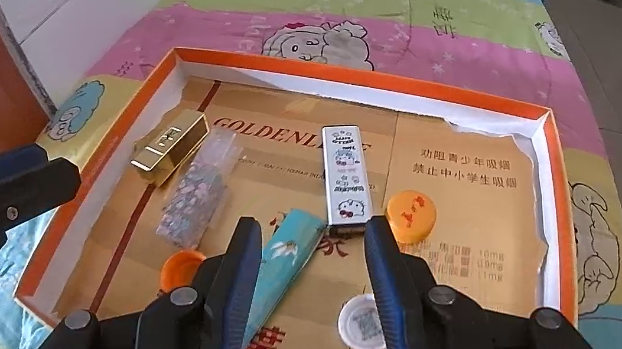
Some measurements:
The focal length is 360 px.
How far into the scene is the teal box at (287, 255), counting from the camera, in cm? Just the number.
18.1
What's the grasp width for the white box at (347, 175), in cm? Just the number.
2.5
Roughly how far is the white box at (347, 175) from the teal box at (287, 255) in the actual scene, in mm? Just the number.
60
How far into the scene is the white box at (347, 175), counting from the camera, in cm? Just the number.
21.2
